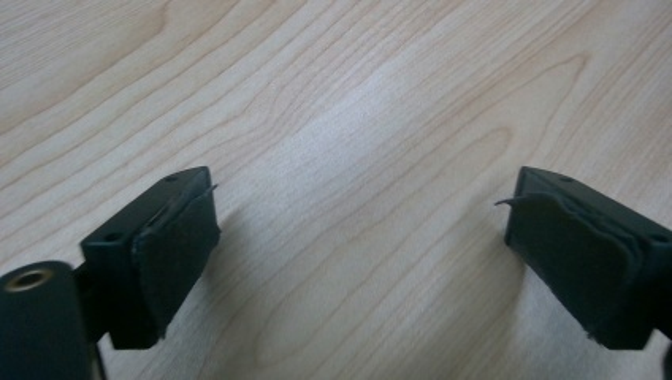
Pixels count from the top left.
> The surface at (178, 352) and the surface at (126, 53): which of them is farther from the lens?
surface at (126, 53)
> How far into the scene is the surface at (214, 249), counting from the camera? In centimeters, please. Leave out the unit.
9.8
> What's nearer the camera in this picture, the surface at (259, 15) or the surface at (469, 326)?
surface at (469, 326)
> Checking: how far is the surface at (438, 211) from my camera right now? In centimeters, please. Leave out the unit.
10.4
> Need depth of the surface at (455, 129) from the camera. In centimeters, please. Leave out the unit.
11.5
